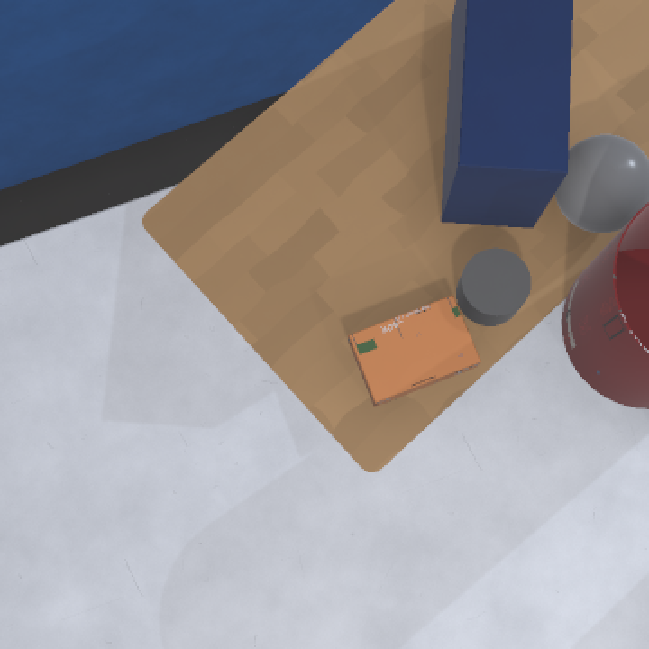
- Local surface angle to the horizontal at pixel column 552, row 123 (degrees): 0
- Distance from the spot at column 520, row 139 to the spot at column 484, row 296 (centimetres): 12
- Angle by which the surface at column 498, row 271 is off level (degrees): 0
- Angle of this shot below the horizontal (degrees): 79
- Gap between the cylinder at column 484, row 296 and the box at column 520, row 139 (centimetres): 3
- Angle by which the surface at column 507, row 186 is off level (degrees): 90
